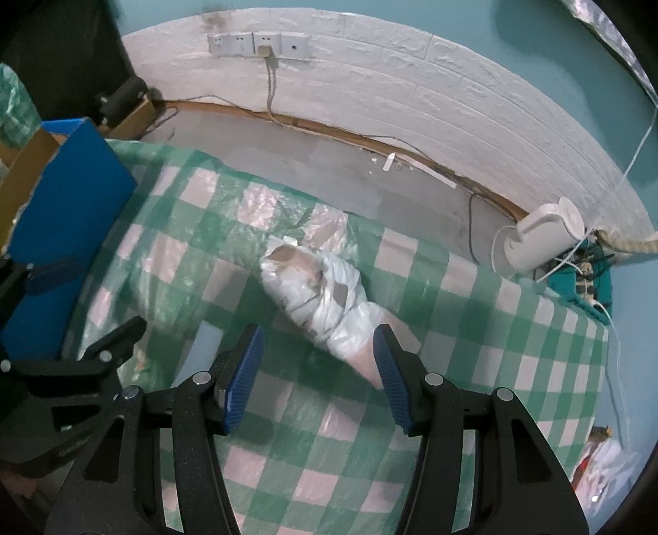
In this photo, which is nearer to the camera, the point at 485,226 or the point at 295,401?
the point at 295,401

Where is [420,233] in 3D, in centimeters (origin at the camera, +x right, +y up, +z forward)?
(27.3, 9.0, 64.2)

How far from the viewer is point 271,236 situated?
0.656 feet

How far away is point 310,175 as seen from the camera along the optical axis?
0.688 m

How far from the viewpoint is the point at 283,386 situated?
17.6 cm

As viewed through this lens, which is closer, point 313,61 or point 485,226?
point 313,61

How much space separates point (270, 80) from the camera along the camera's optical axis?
0.607 metres

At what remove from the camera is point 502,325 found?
0.604ft

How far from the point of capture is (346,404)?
6.86 inches

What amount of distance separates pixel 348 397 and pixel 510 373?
0.162 m

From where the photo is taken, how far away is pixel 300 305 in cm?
15.0

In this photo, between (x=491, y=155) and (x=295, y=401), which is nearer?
(x=295, y=401)

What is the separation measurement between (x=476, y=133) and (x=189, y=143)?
903 mm

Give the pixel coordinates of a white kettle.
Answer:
(543,235)

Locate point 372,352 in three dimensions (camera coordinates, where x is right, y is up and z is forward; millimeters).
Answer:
(34, -55, 152)

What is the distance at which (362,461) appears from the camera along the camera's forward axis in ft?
0.520

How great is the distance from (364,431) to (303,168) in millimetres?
675

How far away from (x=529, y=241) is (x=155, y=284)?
78.5 centimetres

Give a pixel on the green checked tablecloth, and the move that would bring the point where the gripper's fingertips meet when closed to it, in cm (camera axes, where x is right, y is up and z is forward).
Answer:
[473, 350], offset (13.5, -3.7, 5.5)
